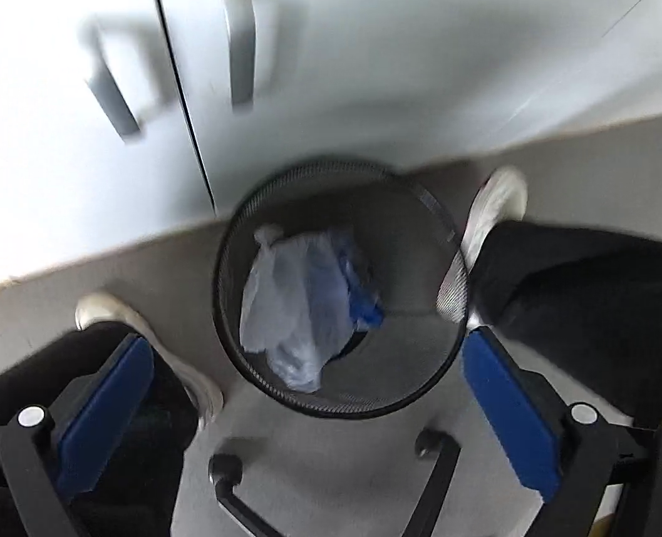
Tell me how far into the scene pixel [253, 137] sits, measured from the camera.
27.3 cm

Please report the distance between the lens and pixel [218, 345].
59.0 cm

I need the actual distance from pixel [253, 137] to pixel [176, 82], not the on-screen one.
10.2 cm

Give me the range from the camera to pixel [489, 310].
53.0 cm

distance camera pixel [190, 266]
59.3 cm

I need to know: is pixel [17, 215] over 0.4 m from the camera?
no

